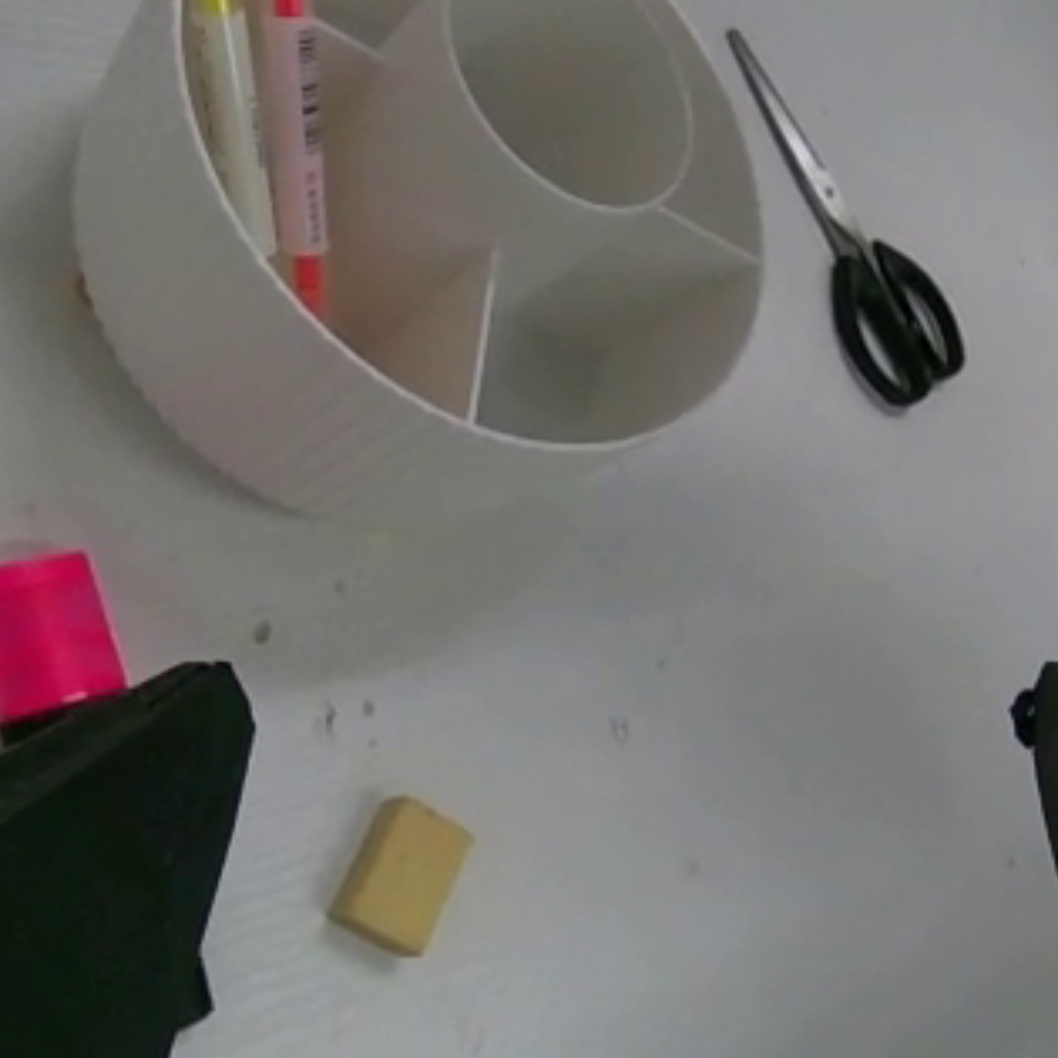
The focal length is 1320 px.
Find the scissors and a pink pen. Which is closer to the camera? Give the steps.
Scissors: at (898, 334), depth ≈ 50.1 cm
Pink pen: at (293, 122), depth ≈ 25.6 cm
Compare the depths: 25.6 < 50.1
Closer to the camera: pink pen
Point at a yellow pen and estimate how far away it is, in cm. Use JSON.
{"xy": [226, 99], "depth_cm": 25.0}
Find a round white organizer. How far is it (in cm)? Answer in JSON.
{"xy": [458, 384], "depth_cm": 26.7}
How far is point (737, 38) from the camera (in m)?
0.496
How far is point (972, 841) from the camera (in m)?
0.466
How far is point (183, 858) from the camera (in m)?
0.132
